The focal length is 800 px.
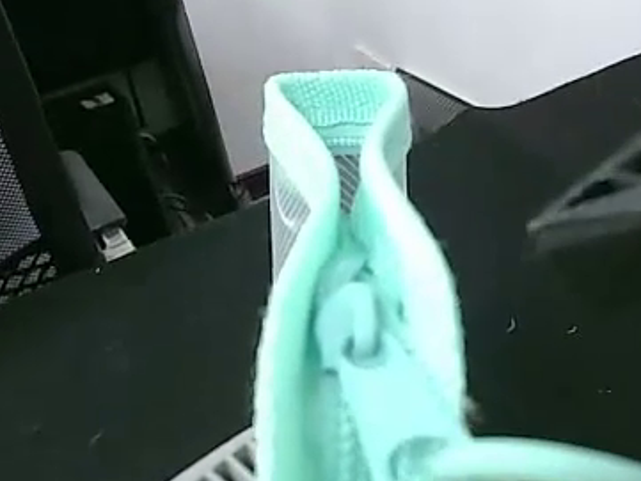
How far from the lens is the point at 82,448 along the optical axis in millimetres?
398

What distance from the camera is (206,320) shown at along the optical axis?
457 millimetres

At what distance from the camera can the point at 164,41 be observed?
1513 millimetres

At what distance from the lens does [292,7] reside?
5.565ft

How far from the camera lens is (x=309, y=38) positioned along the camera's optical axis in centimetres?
173.9

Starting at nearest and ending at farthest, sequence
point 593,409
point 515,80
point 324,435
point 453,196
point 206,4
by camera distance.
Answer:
point 324,435, point 593,409, point 453,196, point 515,80, point 206,4

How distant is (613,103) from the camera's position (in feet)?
1.813

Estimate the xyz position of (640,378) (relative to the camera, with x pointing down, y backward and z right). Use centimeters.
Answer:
(6.1, -34.5, 14.2)

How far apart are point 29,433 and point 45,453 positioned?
0.021 metres

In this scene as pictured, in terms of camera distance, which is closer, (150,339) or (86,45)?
(150,339)

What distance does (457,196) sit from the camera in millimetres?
506

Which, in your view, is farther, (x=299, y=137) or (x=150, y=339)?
(x=150, y=339)

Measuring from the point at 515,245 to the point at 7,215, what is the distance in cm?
43.6

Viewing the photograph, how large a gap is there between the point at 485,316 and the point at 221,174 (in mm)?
1283

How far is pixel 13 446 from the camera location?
0.413m

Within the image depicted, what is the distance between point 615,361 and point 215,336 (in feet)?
0.691

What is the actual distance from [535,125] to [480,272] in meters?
0.164

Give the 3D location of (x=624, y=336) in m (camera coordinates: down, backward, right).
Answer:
(0.045, -0.369, 0.144)

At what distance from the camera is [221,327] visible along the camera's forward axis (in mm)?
447

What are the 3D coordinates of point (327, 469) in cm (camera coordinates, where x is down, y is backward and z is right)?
(2.7, -9.3, 0.1)

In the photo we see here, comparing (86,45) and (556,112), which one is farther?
(86,45)

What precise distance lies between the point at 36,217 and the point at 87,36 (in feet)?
2.788

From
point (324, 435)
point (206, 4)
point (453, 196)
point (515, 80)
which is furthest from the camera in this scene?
point (206, 4)
